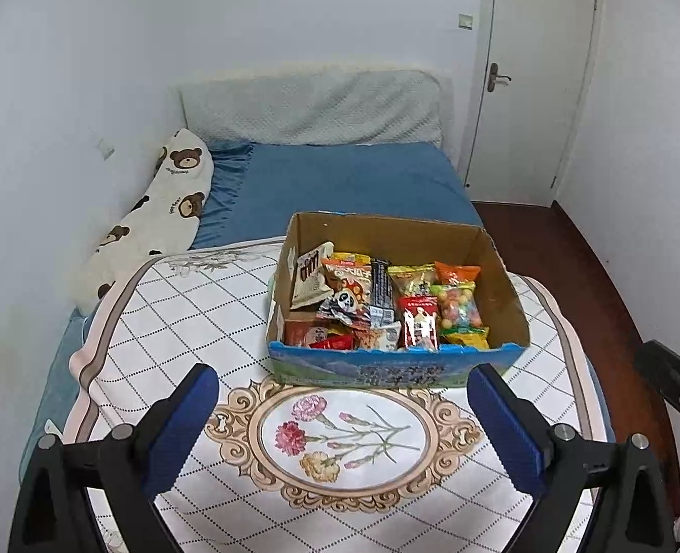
**Question:** Between the cardboard box @ (506, 281) and the blue bed sheet @ (354, 180), what's closest to the camera?
**Answer:** Should be the cardboard box.

**Question:** Can you tell if the red packet @ (419, 323) is closer to the camera than the padded headboard @ (309, 106)? (Y/N)
**Answer:** Y

**Question:** Please compare the black bar @ (382, 291) and the white mat @ (339, 499) and say which is nearer to the camera.
**Answer:** The white mat, it seems.

